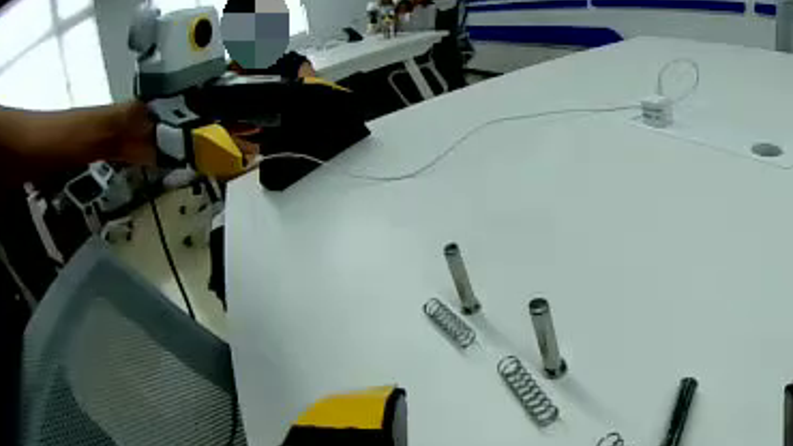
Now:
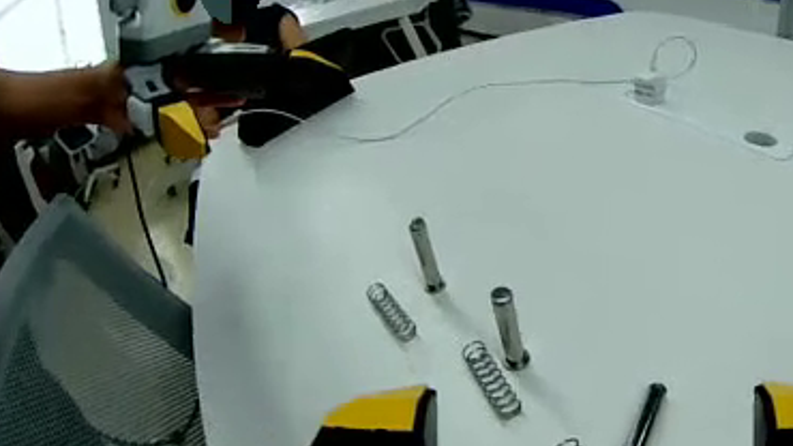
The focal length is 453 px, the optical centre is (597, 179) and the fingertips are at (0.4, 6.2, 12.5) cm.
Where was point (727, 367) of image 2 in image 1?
[752, 362]
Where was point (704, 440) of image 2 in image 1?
[736, 428]
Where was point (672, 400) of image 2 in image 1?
[702, 392]
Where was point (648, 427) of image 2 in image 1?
[683, 419]
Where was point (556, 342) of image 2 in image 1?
[590, 348]
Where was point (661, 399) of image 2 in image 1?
[693, 392]
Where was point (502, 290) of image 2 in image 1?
[539, 301]
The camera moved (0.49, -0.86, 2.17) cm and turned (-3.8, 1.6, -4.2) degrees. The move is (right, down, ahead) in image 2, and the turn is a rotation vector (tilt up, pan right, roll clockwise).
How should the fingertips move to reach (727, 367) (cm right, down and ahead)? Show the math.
Match in image 1: (752, 362)
Lens distortion: large, but it has little effect on this depth
Corrected for the turn = (752, 362) rotated by (3.8, -1.6, 4.2) degrees = (722, 336)
Shift in y = 336 - 367 = -31 px
Pixels from centre = 336 - 179 = 157 px
Depth = (focal length · move down - pixels from centre · move ahead) / shift = (453 · (-0.86) - 157 · 2.17) / (-31) = (-389.58 - 340.69) / (-31) = -730.27 / (-31) = 23.6 cm
Right of the camera ≈ 7.5 cm
Down from the camera ≈ 10.8 cm
From the fingertips = (right, down, depth) - fingertips = (7.5, 10.8, 23.6) - (0.4, 6.2, 12.5) = (7.1, 4.6, 11.1) cm
Between the fingers? no
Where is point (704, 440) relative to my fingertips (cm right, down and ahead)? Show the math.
Match in image 1: (736, 428)
Lens distortion: large, but it has little effect on this depth
Corrected for the turn = (736, 428) rotated by (3.8, -1.6, 4.2) degrees = (701, 397)
Shift in y = 397 - 440 = -43 px
Pixels from centre = 397 - 179 = 218 px
Depth = (focal length · move down - pixels from centre · move ahead) / shift = (453 · (-0.86) - 218 · 2.17) / (-43) = (-389.58 - 473.06) / (-43) = -862.64 / (-43) = 20.1 cm
Right of the camera ≈ 5.5 cm
Down from the camera ≈ 13.5 cm
From the fingertips = (right, down, depth) - fingertips = (5.5, 13.5, 20.1) - (0.4, 6.2, 12.5) = (5.1, 7.3, 7.6) cm
Between the fingers? no
